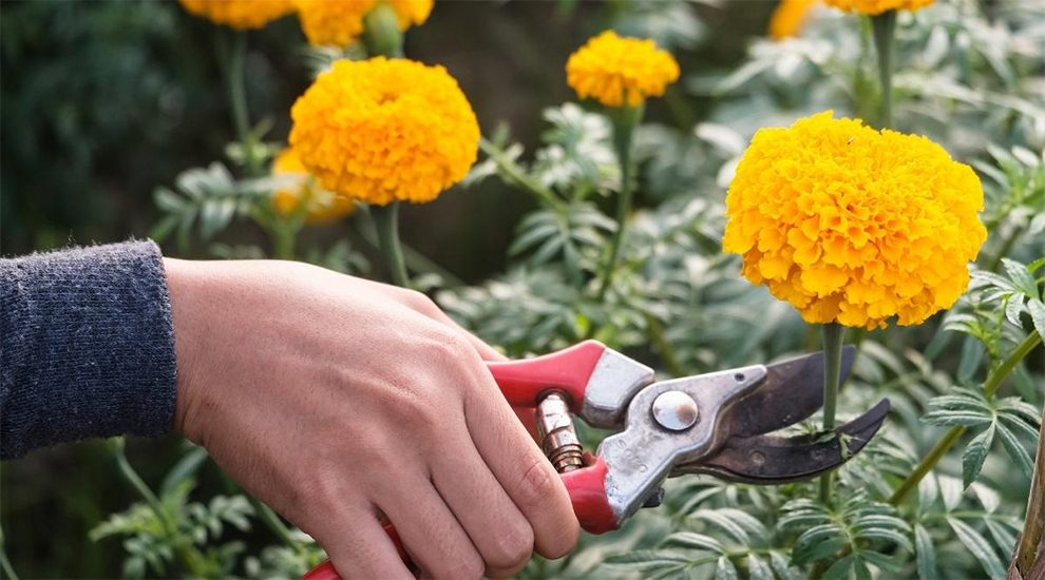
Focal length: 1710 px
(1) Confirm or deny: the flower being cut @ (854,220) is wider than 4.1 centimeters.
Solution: yep
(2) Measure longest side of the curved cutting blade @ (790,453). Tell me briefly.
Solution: 7.4 centimeters.
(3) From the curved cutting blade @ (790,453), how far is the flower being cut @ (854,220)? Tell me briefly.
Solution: 9.9 centimeters
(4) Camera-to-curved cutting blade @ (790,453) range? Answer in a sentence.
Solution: I'd say 57.9 centimeters.
